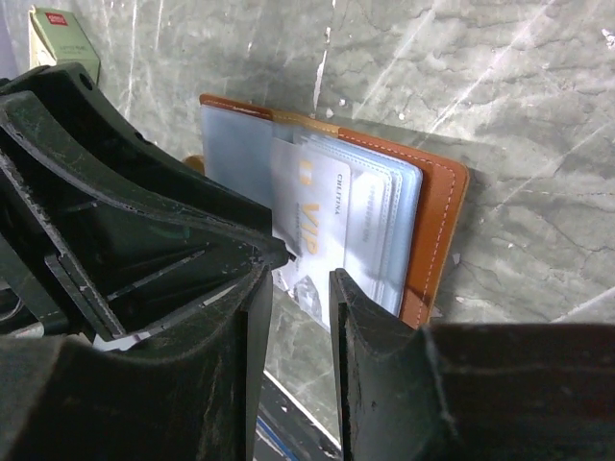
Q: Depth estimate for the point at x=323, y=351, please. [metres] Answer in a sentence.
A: From the lens, the point at x=323, y=351 is about 0.224 metres away.
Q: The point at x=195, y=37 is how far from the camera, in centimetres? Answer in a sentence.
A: Along the camera's viewing axis, the point at x=195, y=37 is 21.3 centimetres out.
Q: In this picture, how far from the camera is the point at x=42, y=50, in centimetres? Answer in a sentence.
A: The distance between the lens and the point at x=42, y=50 is 29.3 centimetres.
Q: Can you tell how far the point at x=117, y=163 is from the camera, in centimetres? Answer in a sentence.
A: The range from the camera to the point at x=117, y=163 is 16.3 centimetres.
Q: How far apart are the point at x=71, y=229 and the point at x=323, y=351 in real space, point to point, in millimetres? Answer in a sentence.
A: In the real scene, the point at x=71, y=229 and the point at x=323, y=351 are separated by 148 millimetres, point to point.
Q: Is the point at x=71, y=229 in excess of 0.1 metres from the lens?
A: yes
